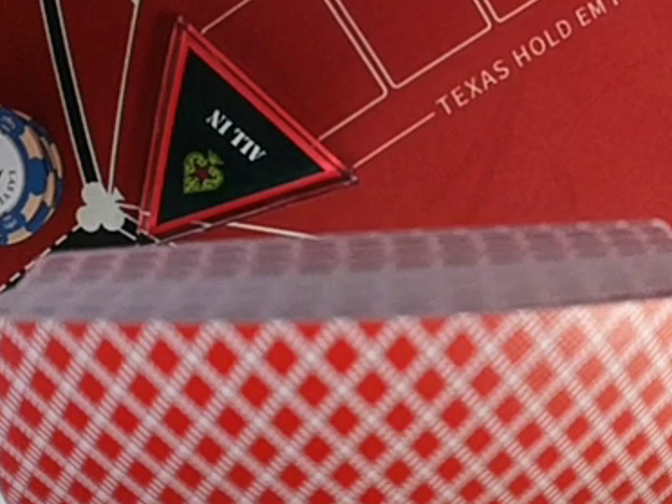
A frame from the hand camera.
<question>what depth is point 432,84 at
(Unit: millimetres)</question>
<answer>Roughly 173 millimeters.</answer>
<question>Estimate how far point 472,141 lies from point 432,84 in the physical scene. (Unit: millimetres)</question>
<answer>22 millimeters</answer>
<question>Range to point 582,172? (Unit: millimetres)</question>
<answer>About 186 millimeters.</answer>
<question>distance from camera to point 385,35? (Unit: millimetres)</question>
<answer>Depth: 166 millimeters.</answer>
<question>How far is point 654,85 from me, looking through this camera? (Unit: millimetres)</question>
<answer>Around 177 millimeters.</answer>
